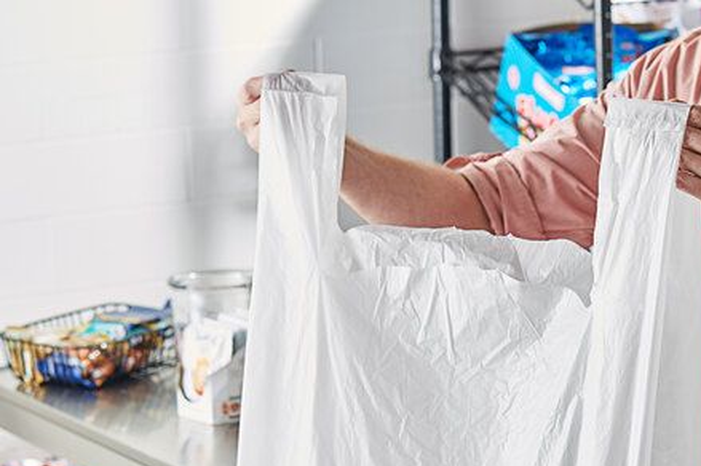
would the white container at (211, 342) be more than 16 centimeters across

no

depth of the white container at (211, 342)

350.2 centimeters

